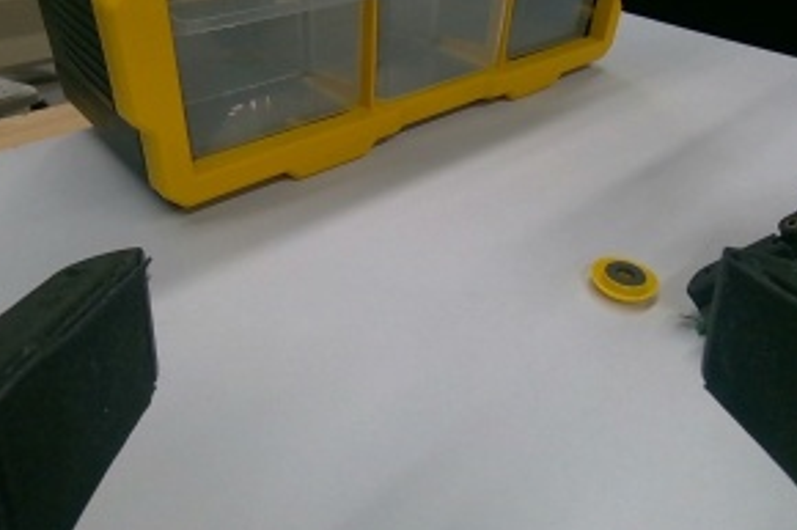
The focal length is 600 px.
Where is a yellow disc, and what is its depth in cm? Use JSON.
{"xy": [622, 278], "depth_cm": 26.6}
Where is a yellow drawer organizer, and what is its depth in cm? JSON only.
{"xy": [270, 31], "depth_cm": 29.7}
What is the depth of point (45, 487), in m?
0.062
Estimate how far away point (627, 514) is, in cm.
18.1
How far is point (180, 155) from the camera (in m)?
0.279
